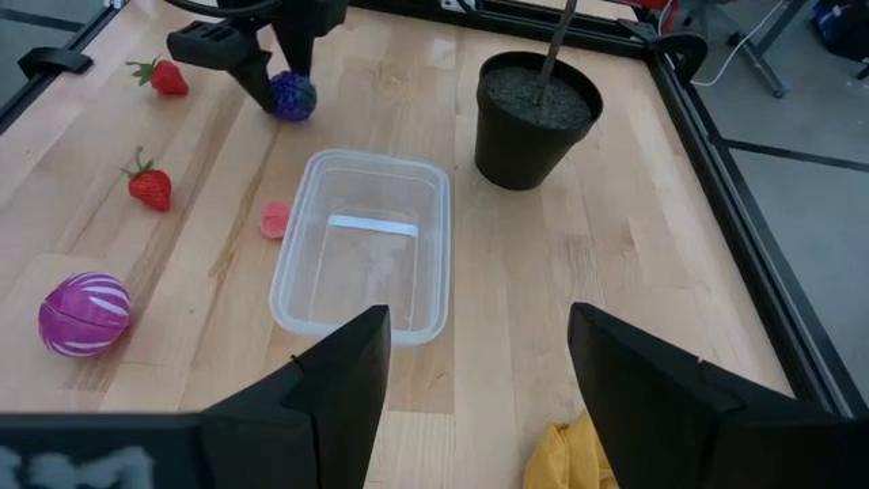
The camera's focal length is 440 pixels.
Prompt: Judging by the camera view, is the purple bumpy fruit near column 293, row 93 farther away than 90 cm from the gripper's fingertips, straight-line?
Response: No

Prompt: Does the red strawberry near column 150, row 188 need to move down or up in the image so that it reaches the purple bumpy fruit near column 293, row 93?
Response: Up

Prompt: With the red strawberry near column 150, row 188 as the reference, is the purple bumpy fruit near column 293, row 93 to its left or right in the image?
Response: Right

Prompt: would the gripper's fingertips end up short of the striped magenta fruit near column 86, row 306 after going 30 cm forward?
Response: No

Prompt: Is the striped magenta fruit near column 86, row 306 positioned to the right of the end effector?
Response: No

